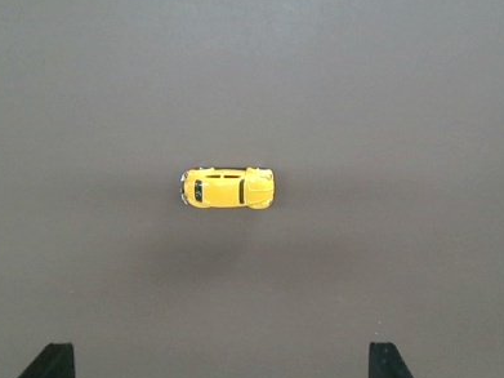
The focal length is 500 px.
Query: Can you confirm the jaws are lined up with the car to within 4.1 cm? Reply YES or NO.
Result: YES
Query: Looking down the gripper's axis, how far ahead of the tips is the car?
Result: about 40.6 cm
